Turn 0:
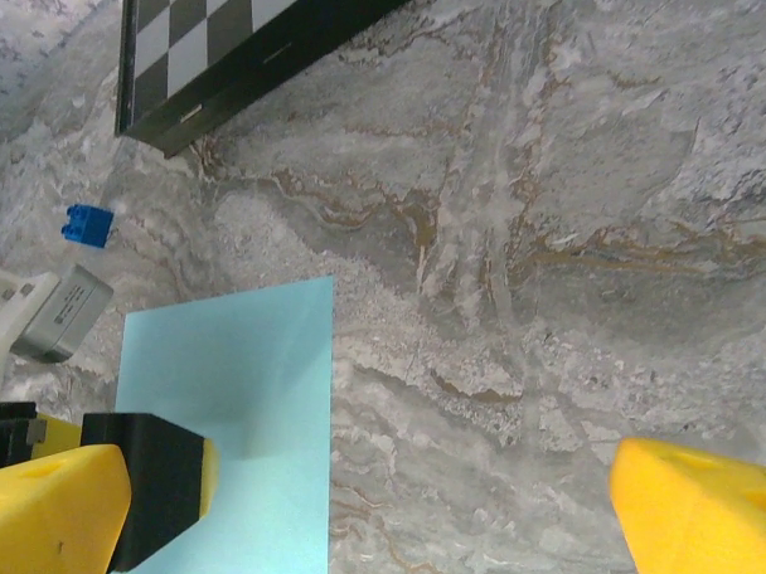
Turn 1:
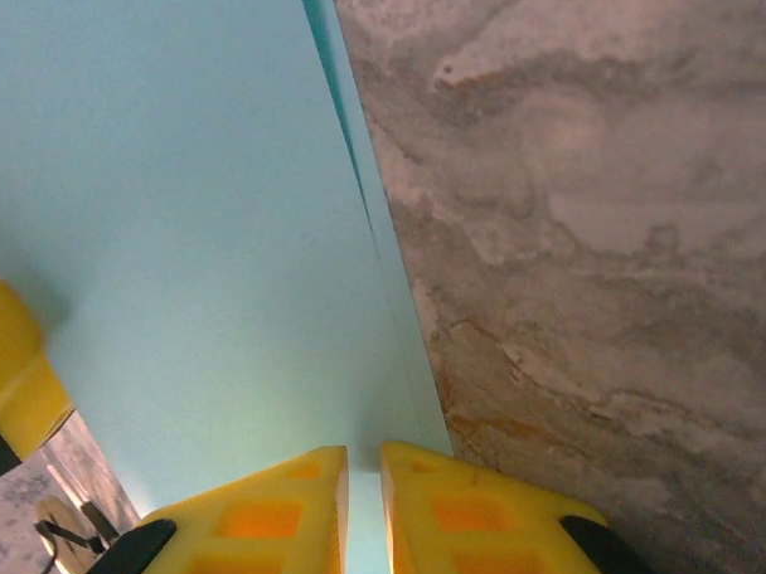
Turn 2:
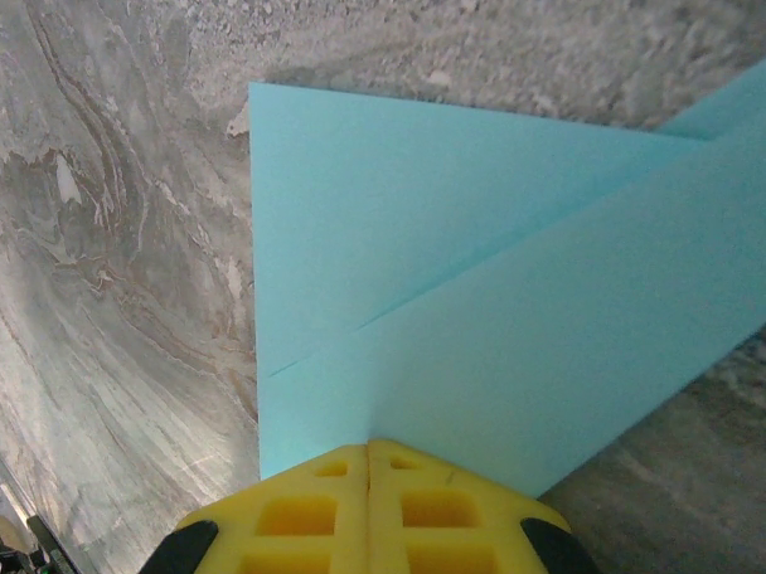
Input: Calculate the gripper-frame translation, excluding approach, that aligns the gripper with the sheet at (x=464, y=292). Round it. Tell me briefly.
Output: 1cm to the right and 4cm up, roughly.
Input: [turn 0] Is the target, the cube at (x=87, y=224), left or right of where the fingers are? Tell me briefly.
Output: Should be left.
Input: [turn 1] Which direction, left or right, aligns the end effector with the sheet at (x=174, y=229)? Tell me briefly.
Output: For the sheet at (x=174, y=229), it's left.
